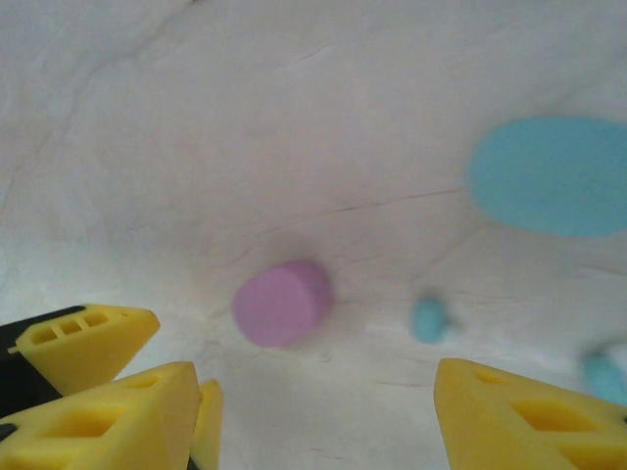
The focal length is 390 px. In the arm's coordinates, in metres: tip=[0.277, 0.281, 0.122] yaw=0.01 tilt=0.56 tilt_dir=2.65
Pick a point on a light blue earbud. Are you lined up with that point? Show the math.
Light blue earbud: pixel (430, 319)
Spot straight below the gripper: (424, 267)
Offset right in the image ≈ 0.006 m
Offset up in the image ≈ -0.022 m
Image right, in the arm's axes = (cos(yaw), sin(yaw)) = (cos(0.01), sin(0.01)) = (1.000, 0.010)
Image up, in the arm's axes = (-sin(yaw), cos(yaw)) = (-0.010, 1.000)
Move = offset right · image right + offset up · image up = 0.006 · (1.000, 0.010) + (-0.022) · (-0.010, 1.000) = (0.006, -0.022) m
Goal = tip + move = (0.277, 0.281) + (0.006, -0.022) = (0.283, 0.259) m
Distance to move = √(0.006² + (-0.022)²) = 0.023 m
Lined up (within 0.02 m)? 0.023 ≥ 0.02, so no
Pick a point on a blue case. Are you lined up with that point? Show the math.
Blue case: pixel (554, 176)
Spot straight below the gripper: (424, 267)
Offset right in the image ≈ 0.048 m
Offset up in the image ≈ 0.046 m
Image right, in the arm's axes = (cos(yaw), sin(yaw)) = (cos(0.01), sin(0.01)) = (1.000, 0.010)
Image up, in the arm's axes = (-sin(yaw), cos(yaw)) = (-0.010, 1.000)
Move = offset right · image right + offset up · image up = 0.048 · (1.000, 0.010) + 0.046 · (-0.010, 1.000) = (0.048, 0.046) m
Goal = tip + move = (0.277, 0.281) + (0.048, 0.046) = (0.325, 0.327) m
Distance to move = √(0.048² + 0.046²) = 0.066 m
Lined up (within 0.02 m)? 0.066 ≥ 0.02, so no
